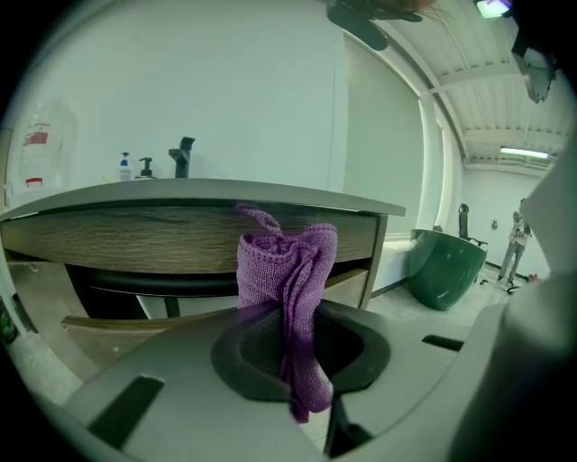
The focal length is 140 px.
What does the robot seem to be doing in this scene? Handling a cloth near a sink counter
How far from the cloth seen at 287,287 is the spot at 180,254? [centimeters] Answer in JSON. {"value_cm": 8.3}
From where the camera is, is the black faucet seen at 183,154 the more distant one compared to the spot at 380,169? Answer in JSON. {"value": false}
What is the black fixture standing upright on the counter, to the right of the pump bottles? It is a faucet.
What's the camera depth reading for the spot at 356,251? [centimeters] Answer in JSON. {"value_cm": 15.1}
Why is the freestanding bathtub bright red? It isn't red; it's dark green.
If I'm looking through this camera, how far away is the cloth seen at 287,287? [centimeters] Answer in JSON. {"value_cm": 9.1}
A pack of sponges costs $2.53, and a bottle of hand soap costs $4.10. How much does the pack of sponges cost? The pack of sponges costs $2.53.
